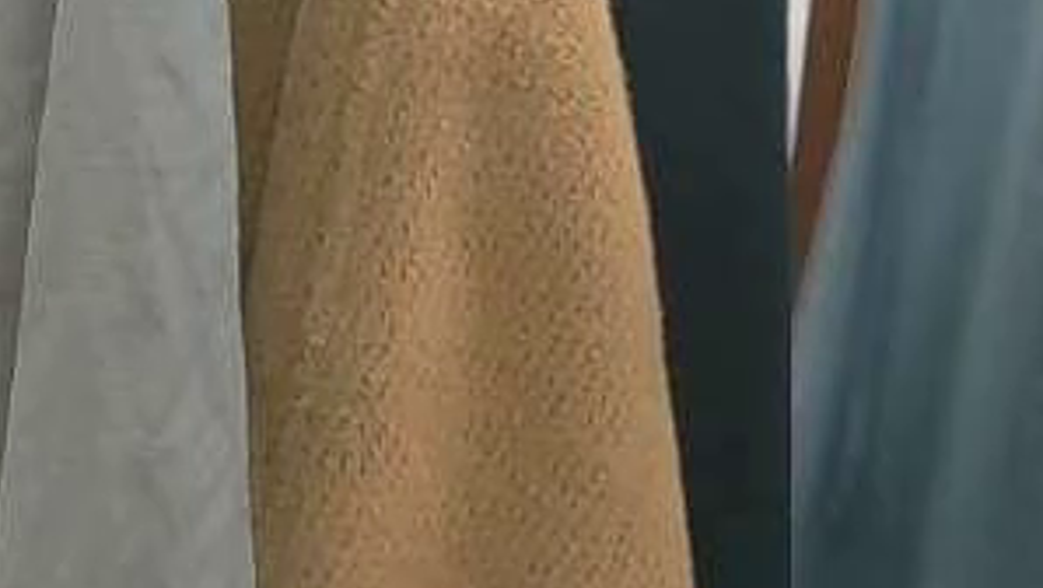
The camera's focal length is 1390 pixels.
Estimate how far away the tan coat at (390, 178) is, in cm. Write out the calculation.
Actual size ≈ 9.8 cm
Edge pixels: (257, 184), (638, 167)
Size in the image = √((638 - 257)² + (184 - 167)²) = 381 px
Depth = focal length · actual size / size in the image = 1390 · 9.8 / 381 = 35.8 cm
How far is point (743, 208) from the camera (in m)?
0.465
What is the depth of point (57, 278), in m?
0.289
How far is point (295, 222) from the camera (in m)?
0.342
